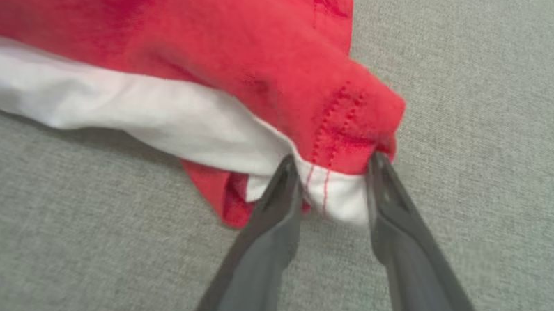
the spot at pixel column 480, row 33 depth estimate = 7.2 inches.
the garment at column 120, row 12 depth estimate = 4.1 inches.
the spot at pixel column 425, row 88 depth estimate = 6.1 inches.
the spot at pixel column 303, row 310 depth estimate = 4.2 inches.
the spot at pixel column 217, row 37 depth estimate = 4.0 inches.
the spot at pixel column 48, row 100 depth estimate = 4.4 inches.
